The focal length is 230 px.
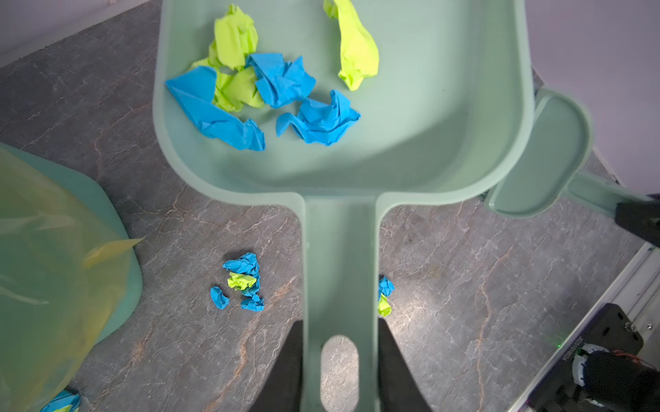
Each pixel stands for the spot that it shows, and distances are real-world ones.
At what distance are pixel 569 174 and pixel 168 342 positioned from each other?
42.9cm

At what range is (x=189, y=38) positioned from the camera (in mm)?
106

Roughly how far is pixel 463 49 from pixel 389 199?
0.09m

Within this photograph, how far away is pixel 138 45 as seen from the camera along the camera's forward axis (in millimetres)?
309

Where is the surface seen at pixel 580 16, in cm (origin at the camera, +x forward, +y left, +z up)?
(42.3, -45.0, 31.8)

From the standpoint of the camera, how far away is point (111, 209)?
26.1cm

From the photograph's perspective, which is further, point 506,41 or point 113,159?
point 113,159

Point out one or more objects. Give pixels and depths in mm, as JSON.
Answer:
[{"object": "dustpan", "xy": [428, 117], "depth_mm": 117}]

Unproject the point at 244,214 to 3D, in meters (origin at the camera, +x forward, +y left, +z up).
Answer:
(0.297, 0.114, -0.014)

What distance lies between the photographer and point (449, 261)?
32.5 cm

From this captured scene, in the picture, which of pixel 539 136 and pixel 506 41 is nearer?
pixel 506 41

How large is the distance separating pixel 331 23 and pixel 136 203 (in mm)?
301

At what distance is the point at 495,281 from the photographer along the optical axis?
331mm

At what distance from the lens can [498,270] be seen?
334mm

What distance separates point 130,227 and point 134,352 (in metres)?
0.13

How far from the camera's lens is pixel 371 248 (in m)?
0.07

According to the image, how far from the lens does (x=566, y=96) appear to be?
0.18 meters

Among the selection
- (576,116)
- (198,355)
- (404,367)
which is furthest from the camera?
(198,355)
